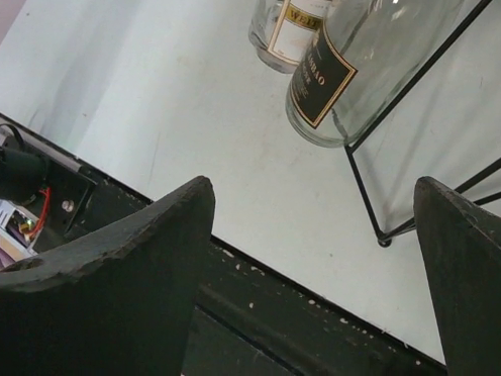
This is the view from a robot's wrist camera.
[INFO] approach-axis distance from fingertips to the wine bottle at (x=394, y=7): 15.8 centimetres
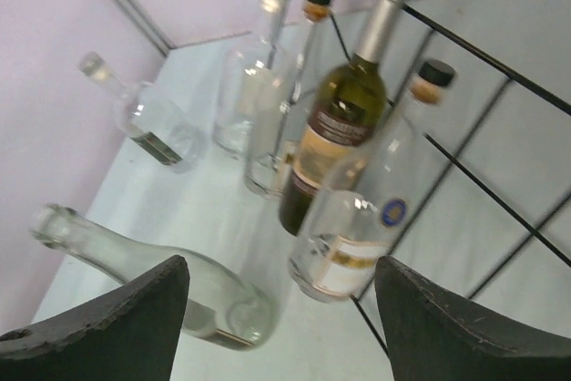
[INFO] approach-axis distance from fingertips to the wine bottle at (x=231, y=309): 12.0 centimetres
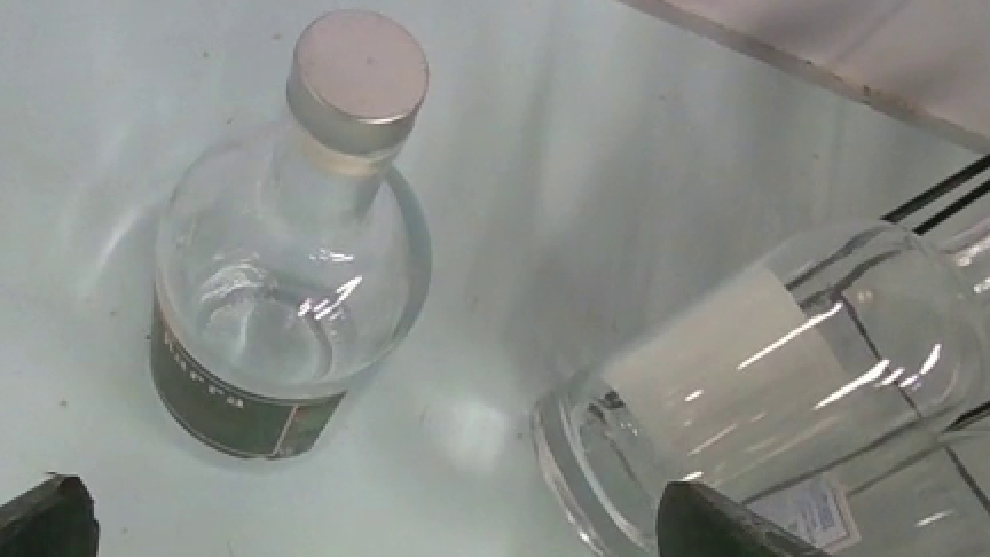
[INFO] approach-axis distance from fingertips to the wine bottle at (x=823, y=351): 15.4 centimetres
